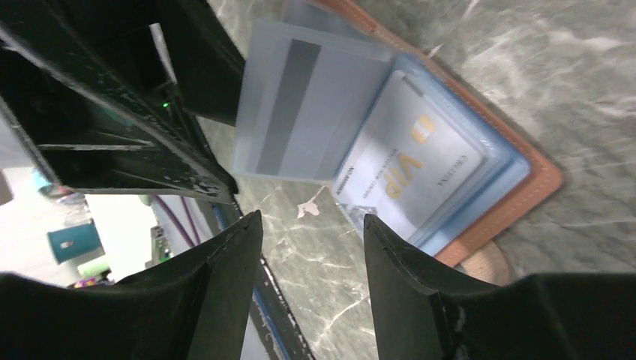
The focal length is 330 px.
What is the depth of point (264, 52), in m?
0.132
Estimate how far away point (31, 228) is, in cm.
235.0
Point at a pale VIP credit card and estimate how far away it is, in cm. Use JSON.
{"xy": [412, 160], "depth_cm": 14.7}
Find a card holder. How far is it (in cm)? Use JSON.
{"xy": [541, 183], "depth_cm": 11.8}
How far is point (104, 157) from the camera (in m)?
0.148
